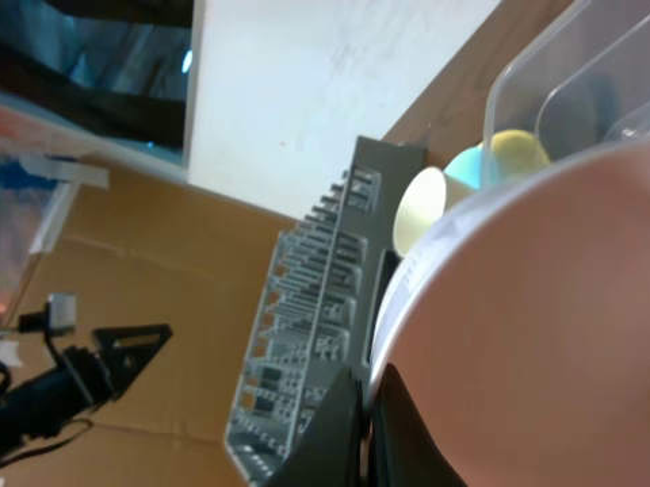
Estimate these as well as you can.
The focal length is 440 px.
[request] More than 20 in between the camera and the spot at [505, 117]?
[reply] no
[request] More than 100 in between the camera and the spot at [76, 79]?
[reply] no
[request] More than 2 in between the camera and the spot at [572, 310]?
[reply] yes
